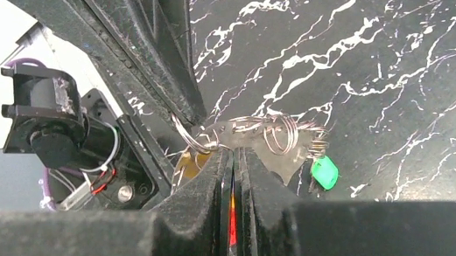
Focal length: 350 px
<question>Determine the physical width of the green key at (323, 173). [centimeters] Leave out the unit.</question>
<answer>2.8</answer>
